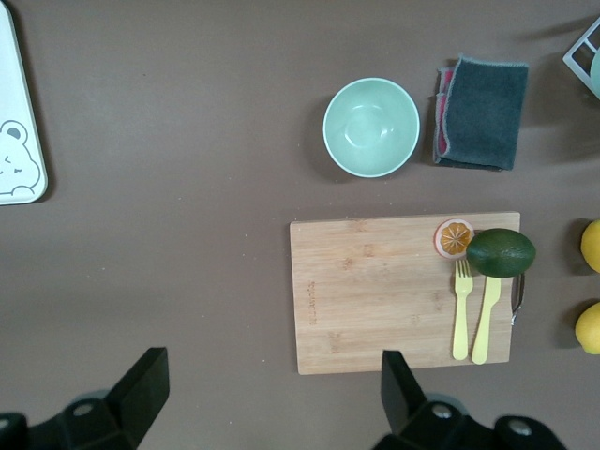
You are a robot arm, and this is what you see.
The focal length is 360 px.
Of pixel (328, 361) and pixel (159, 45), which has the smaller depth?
pixel (159, 45)
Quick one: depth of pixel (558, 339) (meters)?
roughly 0.566 metres
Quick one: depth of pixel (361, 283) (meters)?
roughly 0.528 metres
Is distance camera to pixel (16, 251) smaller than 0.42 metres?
no
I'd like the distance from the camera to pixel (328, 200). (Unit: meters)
roughly 0.517 metres
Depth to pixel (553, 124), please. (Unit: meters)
roughly 0.501 metres
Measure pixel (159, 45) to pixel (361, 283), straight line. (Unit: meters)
roughly 0.426 metres
